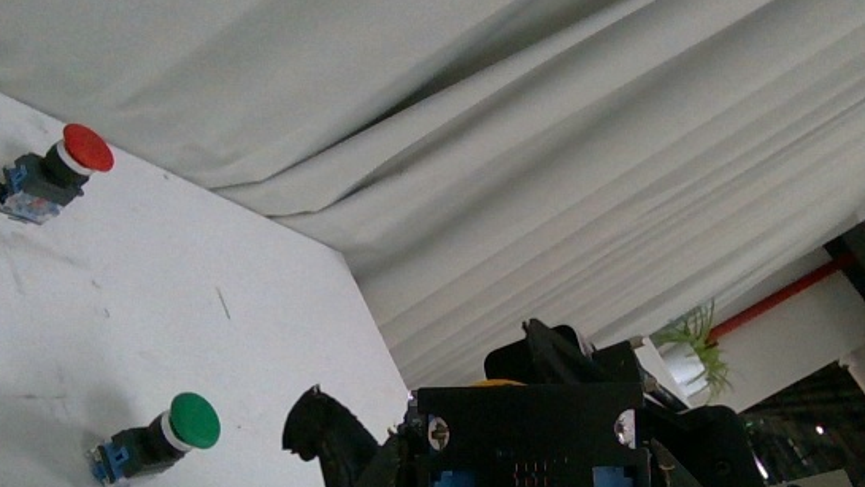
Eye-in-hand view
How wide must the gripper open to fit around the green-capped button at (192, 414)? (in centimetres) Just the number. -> 3.0
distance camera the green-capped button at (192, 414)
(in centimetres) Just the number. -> 38.7
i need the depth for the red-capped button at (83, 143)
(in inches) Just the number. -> 17.1
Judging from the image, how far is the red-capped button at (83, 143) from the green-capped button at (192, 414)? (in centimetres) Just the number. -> 21.0
